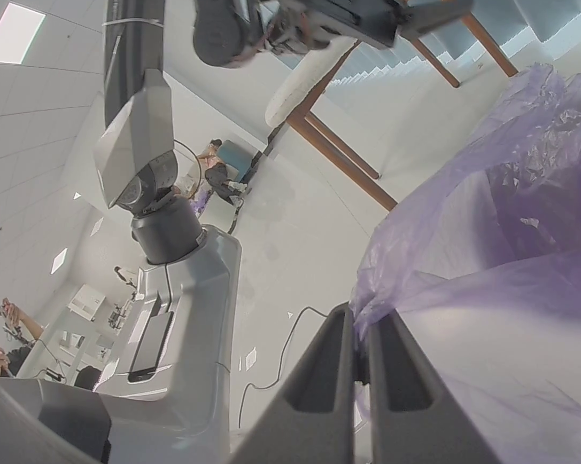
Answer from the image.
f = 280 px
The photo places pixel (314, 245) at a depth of 115.2 centimetres.
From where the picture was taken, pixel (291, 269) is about 125.1 centimetres away.
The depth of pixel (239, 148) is 405.1 centimetres.
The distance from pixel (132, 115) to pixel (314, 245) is 94.1 centimetres.
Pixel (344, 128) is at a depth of 150.9 centimetres.
